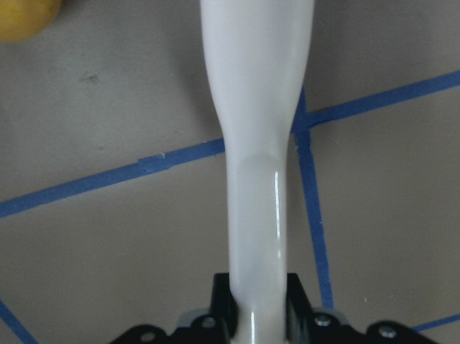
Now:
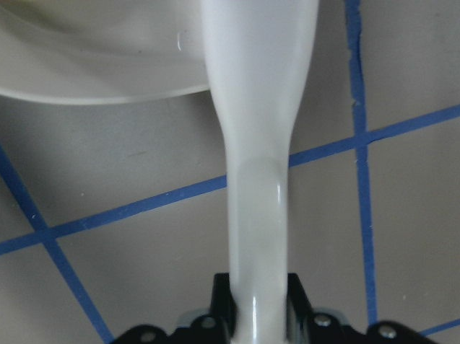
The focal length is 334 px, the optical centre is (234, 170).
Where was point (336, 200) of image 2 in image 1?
hidden
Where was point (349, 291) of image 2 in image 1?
hidden
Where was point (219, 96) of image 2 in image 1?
moved
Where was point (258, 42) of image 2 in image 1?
moved
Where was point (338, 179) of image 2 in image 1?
hidden
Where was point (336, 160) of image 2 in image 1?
hidden
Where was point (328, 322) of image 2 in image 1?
on the gripper
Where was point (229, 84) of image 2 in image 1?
moved
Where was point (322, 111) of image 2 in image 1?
hidden
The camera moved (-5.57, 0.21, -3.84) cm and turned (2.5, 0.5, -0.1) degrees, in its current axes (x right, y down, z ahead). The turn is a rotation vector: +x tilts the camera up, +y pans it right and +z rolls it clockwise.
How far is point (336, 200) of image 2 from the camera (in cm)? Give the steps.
Same point in image 1: hidden, so can't triangulate
Depth by eye ≈ 27.4 cm
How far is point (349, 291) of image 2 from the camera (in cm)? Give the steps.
Same point in image 1: hidden, so can't triangulate
Depth by eye ≈ 32.0 cm
